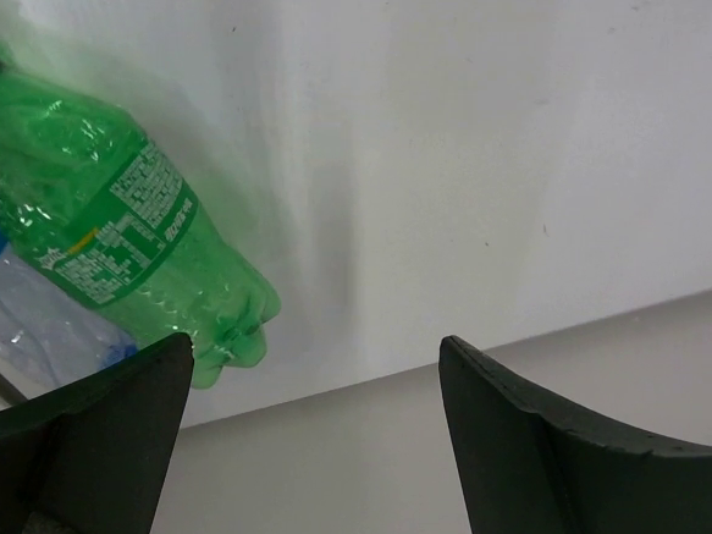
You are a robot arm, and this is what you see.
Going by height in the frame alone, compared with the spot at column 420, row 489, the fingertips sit higher.
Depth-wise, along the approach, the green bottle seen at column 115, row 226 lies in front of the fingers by 3.1 centimetres.
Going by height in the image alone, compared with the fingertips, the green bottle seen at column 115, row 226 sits higher.
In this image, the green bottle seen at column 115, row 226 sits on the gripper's left.
